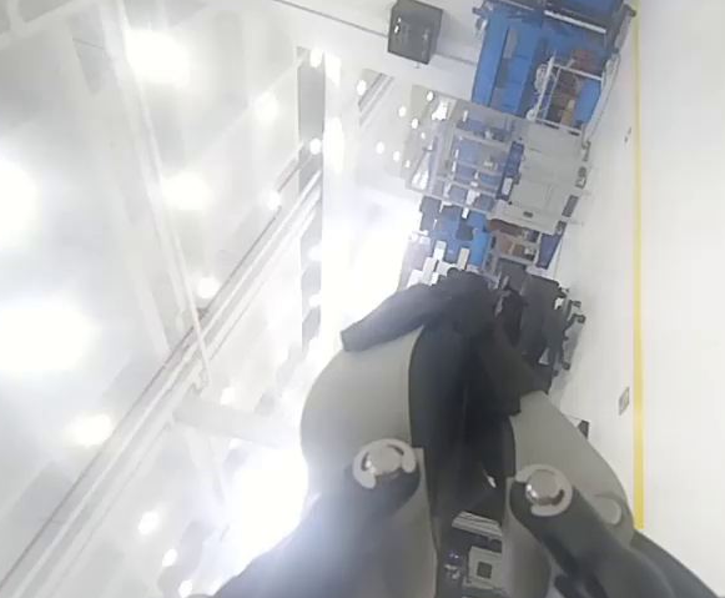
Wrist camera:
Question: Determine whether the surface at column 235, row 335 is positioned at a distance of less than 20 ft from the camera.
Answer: no

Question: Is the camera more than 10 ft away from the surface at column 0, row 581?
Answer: yes

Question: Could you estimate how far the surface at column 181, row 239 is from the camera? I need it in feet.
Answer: 36.9

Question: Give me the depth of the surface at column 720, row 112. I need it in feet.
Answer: 8.7

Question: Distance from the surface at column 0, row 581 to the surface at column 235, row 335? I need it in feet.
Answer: 19.0

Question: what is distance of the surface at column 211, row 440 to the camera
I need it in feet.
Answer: 40.7

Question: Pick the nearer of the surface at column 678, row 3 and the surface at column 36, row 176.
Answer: surface at column 678, row 3

